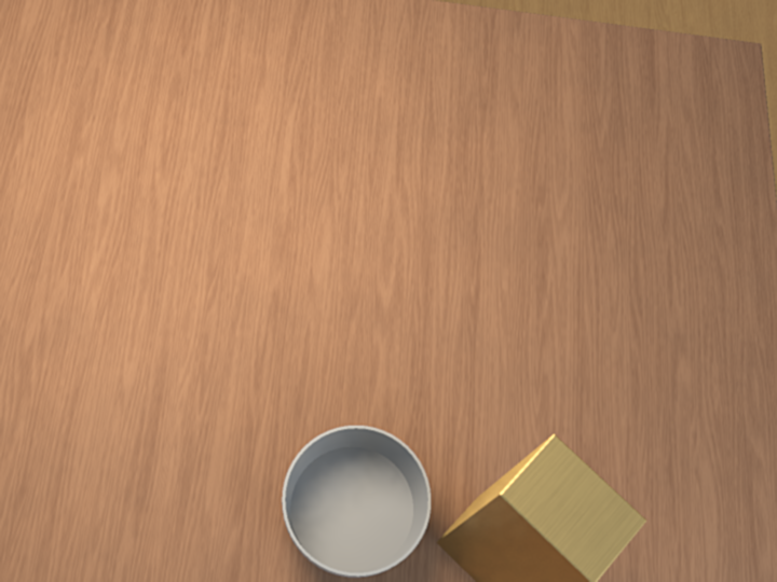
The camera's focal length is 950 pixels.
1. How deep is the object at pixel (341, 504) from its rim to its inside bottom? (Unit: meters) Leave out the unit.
0.048
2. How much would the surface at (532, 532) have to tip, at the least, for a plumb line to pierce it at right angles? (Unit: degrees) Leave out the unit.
89
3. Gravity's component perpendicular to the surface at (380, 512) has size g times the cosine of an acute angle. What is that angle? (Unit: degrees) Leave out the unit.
0
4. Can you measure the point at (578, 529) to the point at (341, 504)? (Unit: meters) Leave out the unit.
0.277
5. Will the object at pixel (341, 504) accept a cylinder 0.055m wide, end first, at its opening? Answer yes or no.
Yes
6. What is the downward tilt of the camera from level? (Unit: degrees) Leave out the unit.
67
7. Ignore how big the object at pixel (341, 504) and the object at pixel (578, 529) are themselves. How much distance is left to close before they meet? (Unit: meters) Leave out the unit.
0.017
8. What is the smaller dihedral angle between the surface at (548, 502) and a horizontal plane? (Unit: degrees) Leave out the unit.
0
